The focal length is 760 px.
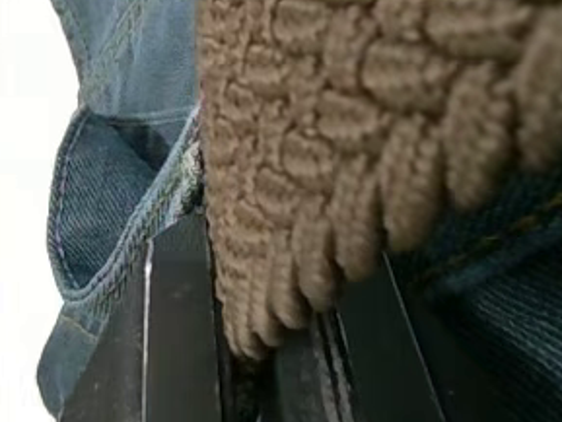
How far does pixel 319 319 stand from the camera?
73 mm

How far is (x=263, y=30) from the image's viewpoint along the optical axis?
0.07 meters

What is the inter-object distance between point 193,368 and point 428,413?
20 mm

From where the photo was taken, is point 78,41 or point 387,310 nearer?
point 387,310

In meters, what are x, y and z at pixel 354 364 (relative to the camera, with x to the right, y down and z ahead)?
(0.006, 0.013, 0.066)

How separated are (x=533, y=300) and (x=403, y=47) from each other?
0.138ft

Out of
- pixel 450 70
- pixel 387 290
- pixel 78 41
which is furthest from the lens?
pixel 78 41

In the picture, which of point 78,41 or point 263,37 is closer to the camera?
point 263,37

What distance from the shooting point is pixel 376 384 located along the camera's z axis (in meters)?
0.07

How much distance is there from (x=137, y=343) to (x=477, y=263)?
4.2 centimetres

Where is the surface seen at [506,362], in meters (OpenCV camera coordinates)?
(0.025, 0.017, 0.090)

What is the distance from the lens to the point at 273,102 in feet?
0.22

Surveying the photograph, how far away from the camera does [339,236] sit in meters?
0.06

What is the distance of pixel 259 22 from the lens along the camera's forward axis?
0.07 meters

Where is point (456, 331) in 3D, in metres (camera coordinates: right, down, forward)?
(0.021, 0.015, 0.096)

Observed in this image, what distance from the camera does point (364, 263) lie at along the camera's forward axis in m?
0.06

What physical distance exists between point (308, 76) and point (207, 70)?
0.02m

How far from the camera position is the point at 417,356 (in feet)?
0.23

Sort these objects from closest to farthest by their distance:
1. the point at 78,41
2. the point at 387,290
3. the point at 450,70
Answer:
1. the point at 450,70
2. the point at 387,290
3. the point at 78,41

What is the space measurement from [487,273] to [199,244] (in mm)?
34

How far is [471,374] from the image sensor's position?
0.236 feet
